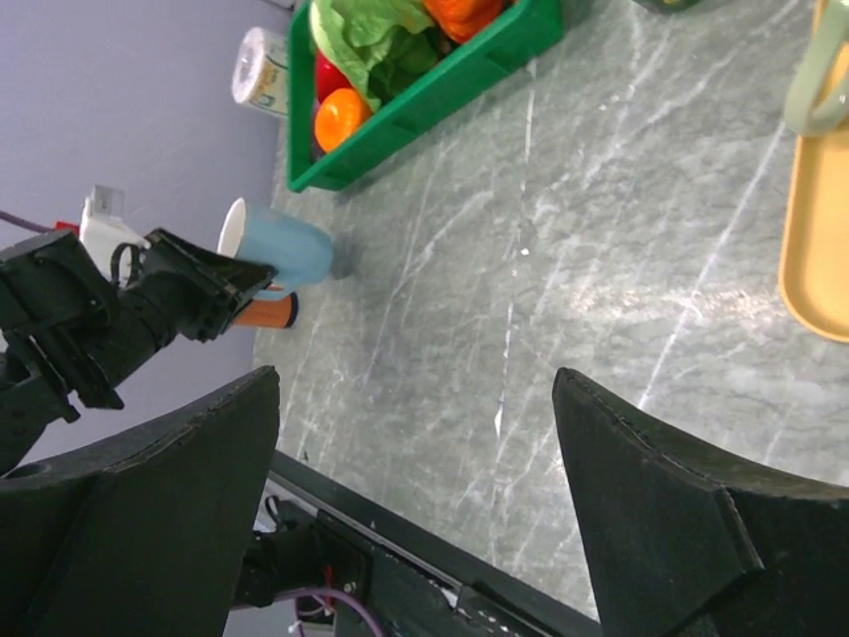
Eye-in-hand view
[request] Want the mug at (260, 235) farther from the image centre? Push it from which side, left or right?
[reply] right
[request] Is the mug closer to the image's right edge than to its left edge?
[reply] no
